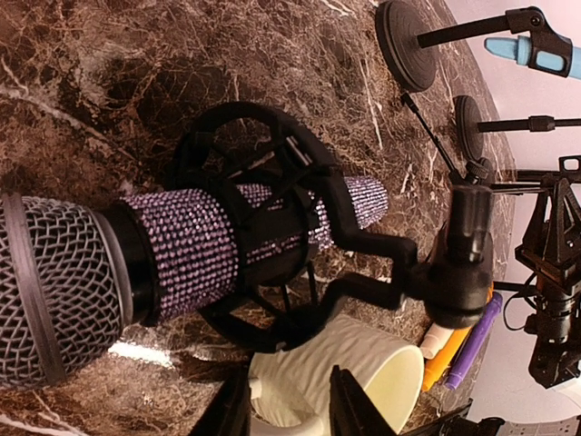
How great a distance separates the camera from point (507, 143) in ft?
2.22

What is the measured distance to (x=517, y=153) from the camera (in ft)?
2.45

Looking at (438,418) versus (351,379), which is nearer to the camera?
(351,379)

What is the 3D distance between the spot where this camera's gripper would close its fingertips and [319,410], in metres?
0.07

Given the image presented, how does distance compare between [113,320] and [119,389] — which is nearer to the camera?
[113,320]

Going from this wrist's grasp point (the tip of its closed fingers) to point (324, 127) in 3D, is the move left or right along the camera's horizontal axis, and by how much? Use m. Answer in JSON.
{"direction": "right", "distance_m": 0.029}

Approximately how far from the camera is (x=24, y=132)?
0.357 ft

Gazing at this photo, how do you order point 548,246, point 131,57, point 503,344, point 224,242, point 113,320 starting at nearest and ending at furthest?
1. point 113,320
2. point 224,242
3. point 131,57
4. point 548,246
5. point 503,344

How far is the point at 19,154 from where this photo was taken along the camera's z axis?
10.8cm

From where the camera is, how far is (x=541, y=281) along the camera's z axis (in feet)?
0.84

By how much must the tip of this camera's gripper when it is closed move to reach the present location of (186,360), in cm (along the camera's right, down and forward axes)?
(-6.1, 3.1, 7.7)

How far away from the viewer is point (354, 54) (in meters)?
0.25

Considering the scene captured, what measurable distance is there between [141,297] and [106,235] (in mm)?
19

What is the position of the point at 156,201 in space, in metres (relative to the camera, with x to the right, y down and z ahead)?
(-0.038, -0.005, 0.089)

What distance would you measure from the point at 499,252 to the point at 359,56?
0.65m

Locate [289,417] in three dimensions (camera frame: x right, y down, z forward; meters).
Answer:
(0.004, 0.118, 0.160)

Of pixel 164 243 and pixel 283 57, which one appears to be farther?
pixel 283 57

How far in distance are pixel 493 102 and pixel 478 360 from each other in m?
0.64

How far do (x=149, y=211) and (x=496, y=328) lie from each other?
39.16 inches

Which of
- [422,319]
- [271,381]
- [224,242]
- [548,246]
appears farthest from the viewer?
[422,319]

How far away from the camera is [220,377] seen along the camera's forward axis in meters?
0.18

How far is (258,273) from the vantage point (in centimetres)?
10.4

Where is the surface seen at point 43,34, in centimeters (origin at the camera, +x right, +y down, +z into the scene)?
(-12.1, -9.3, 10.5)

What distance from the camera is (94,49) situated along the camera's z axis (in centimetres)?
12.5

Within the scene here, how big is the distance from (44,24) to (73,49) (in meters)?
0.02

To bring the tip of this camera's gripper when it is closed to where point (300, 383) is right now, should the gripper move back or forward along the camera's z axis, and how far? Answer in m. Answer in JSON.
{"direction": "forward", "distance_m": 0.068}
